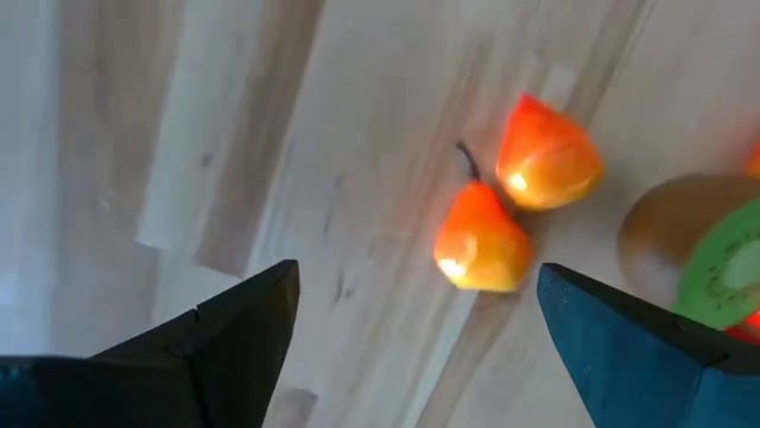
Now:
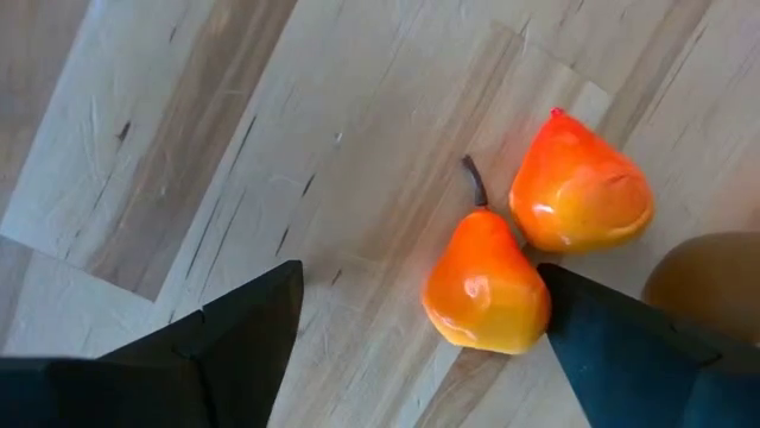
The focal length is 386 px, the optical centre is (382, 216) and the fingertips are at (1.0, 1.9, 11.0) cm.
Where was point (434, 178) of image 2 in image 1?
[437, 160]
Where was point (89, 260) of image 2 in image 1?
[196, 254]
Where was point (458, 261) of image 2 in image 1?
[457, 225]
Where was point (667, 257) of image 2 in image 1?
[641, 199]
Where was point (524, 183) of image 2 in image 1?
[504, 157]
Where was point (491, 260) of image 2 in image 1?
[479, 221]
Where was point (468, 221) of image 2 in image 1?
[463, 193]
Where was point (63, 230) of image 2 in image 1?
[177, 234]
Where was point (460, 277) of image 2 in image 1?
[459, 236]
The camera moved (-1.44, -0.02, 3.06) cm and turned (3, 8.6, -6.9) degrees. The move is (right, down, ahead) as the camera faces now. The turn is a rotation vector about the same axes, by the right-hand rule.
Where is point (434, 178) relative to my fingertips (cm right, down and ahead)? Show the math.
Same point in image 1: (437, 160)
Lens distortion: small
With the camera's turn undone = (437, 160) rotated by (-3, -8.6, 6.9) degrees = (384, 184)
Shift in x = 384 - 434 = -50 px
Pixels from centre = 384 - 382 = 2 px
Depth = (focal length · move right - pixels from centre · move ahead) / shift = (386 · (-1.44) - 2 · 3.06) / (-50) = (-555.84 - 6.12) / (-50) = -561.96 / (-50) = 11.2 cm
Right of the camera = (x - centre x) · depth / focal length = (434 - 382) · 11.2 / 386 = 1.5 cm
Down from the camera = (y - centre y) · depth / focal length = (178 - 216) · 11.2 / 386 = -1.1 cm
Offset = (right, down, depth) - fingertips = (1.5, -1.1, 11.2) - (1.0, 1.9, 11.0) = (0.5, -3.0, 0.2) cm
Is that point where the fingertips would close? no
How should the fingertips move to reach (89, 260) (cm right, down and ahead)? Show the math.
Same point in image 1: (196, 254)
Lens distortion: small, but the point shifts too little to triangulate reliably
Depth ≈ 10.5 cm
Right of the camera = (x - centre x) · depth / focal length = (89 - 382) · 10.5 / 386 = -8.0 cm
Down from the camera = (y - centre y) · depth / focal length = (260 - 216) · 10.5 / 386 = 1.2 cm
Offset = (right, down, depth) - fingertips = (-8.0, 1.2, 10.5) - (1.0, 1.9, 11.0) = (-9.0, -0.7, -0.5) cm
Is that point where the fingertips would close? no
